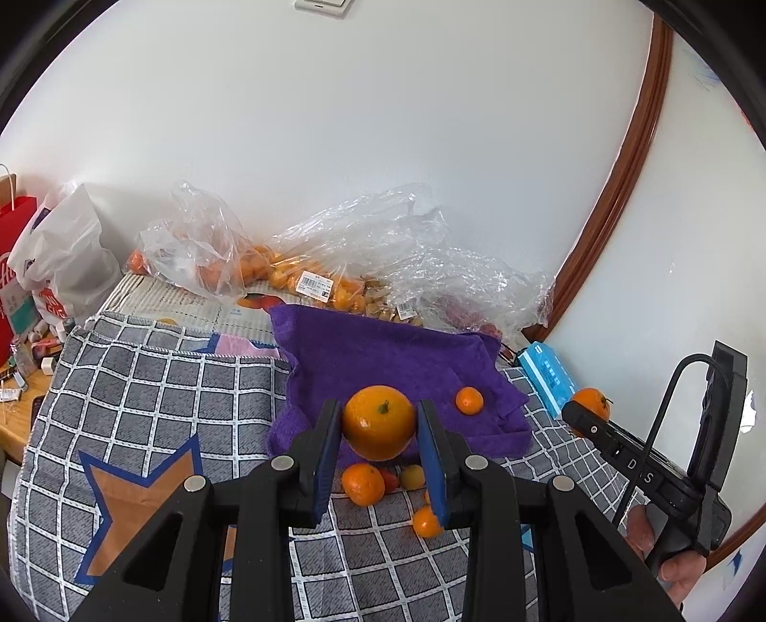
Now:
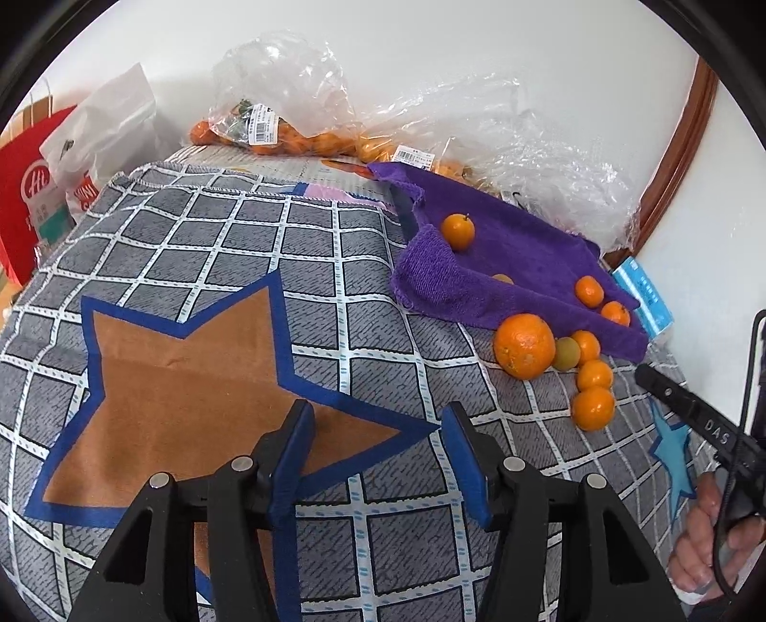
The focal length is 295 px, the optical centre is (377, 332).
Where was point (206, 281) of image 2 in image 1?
[154, 444]
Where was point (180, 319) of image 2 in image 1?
[143, 475]
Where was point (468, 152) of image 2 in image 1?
[371, 266]
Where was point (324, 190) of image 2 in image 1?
[232, 342]
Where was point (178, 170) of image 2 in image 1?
[121, 320]
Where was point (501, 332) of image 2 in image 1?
[344, 475]
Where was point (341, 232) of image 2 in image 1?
[239, 394]
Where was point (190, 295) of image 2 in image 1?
[146, 456]
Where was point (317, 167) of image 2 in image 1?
[230, 309]
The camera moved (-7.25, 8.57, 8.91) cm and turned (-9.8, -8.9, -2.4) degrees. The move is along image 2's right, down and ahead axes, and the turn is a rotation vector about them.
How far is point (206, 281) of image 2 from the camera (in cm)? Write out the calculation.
In image 1: (154, 444)
Lens distortion: too large to triangulate
Estimated depth ≈ 14.7 cm
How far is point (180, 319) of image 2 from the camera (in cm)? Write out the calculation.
In image 1: (143, 475)
Lens distortion: too large to triangulate
Estimated depth ≈ 12.4 cm
